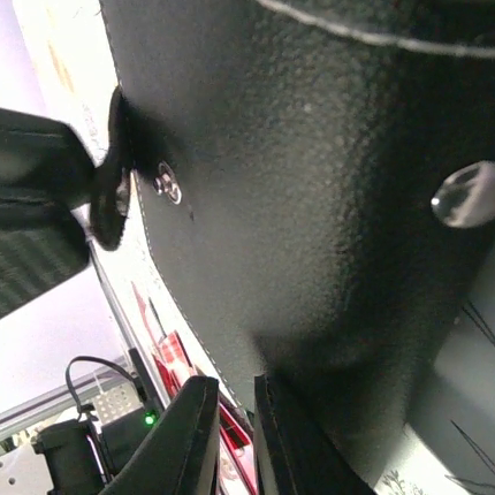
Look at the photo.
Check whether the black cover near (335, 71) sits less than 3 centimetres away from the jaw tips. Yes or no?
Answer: No.
